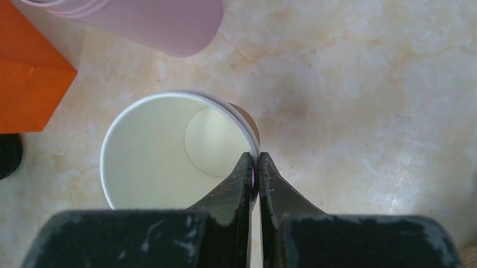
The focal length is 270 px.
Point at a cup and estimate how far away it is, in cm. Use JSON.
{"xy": [181, 135], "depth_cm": 19.9}
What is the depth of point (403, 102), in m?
0.261
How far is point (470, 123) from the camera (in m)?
0.246
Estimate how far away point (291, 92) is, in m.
0.291
